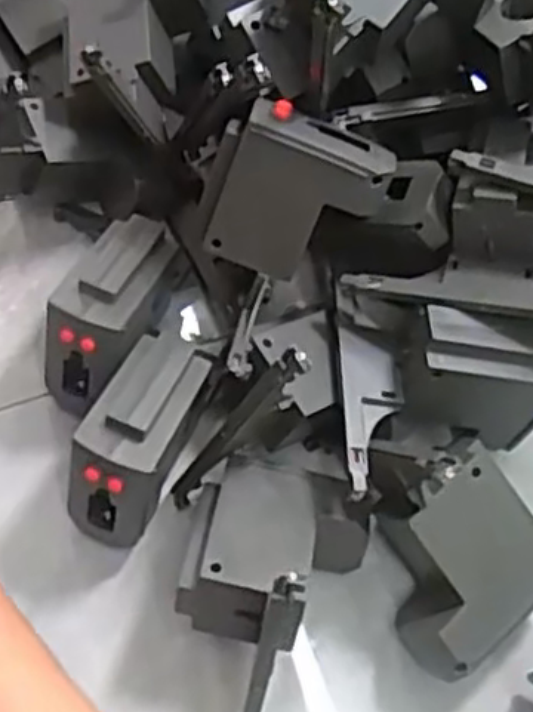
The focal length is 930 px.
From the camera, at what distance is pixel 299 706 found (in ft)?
1.54

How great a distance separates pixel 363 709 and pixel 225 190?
25.6 cm

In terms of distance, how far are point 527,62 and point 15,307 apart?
311mm

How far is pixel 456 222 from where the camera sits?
0.45 metres

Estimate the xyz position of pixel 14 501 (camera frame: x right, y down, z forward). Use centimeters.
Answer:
(-13.1, 7.4, 49.1)

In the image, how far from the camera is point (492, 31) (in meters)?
0.45

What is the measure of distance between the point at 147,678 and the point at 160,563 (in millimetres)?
55

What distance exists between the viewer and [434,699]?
1.559 feet

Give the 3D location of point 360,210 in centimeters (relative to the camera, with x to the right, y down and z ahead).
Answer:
(4.6, -7.1, 44.6)

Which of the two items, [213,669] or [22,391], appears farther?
[22,391]

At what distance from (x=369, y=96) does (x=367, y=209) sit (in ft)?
0.24

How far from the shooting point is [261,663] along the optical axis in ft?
1.39

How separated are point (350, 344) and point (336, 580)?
0.385ft

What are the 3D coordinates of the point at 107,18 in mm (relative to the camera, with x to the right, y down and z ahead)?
(-90, -190, 499)

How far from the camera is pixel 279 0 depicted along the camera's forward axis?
44.3 cm

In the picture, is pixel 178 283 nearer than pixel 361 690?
No

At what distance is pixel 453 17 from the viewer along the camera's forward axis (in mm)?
466

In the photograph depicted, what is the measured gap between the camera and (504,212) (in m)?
0.44

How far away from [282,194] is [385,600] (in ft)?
0.69

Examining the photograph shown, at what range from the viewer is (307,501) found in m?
0.46
